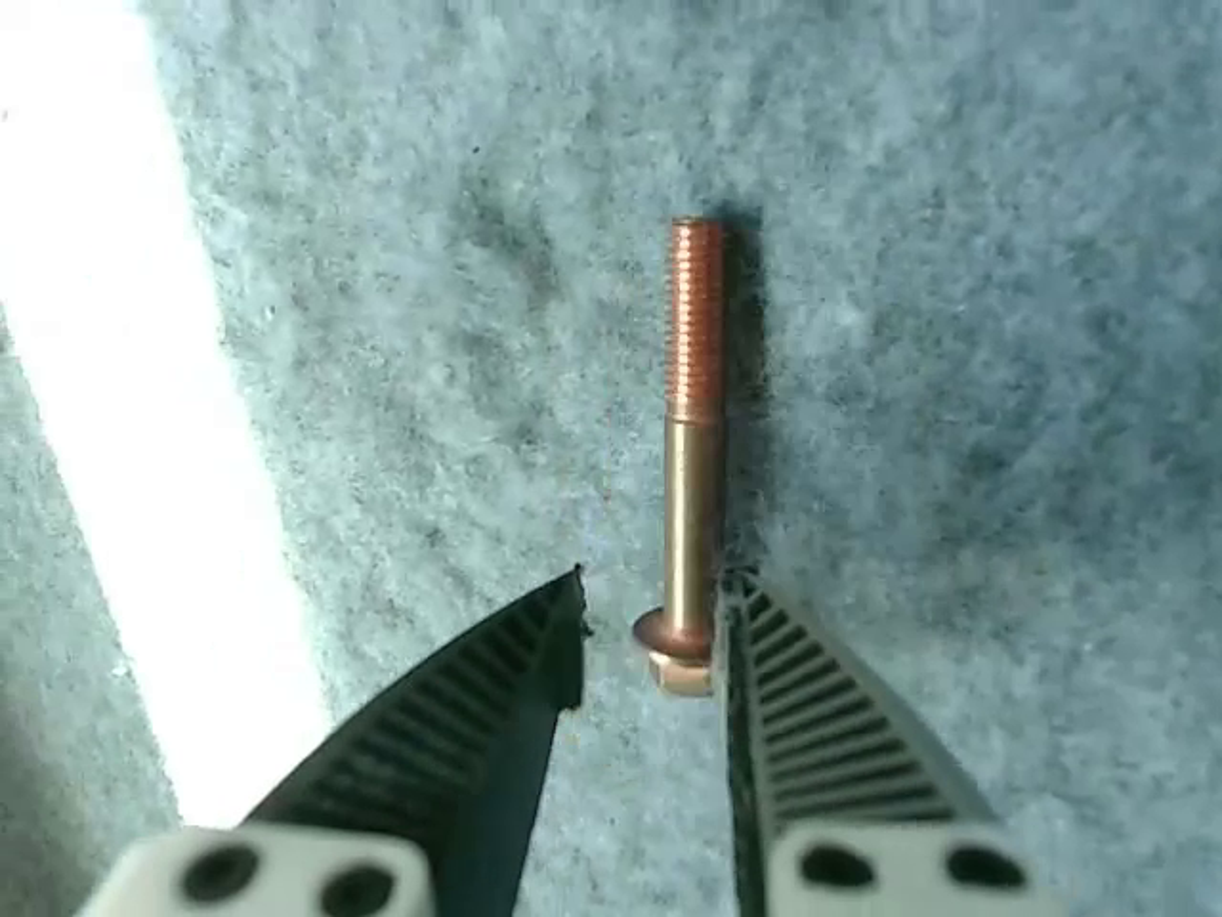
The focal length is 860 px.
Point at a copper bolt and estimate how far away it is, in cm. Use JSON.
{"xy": [690, 440], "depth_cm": 13.3}
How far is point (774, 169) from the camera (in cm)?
12.2
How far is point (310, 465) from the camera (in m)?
0.19
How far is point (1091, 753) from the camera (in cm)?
12.6
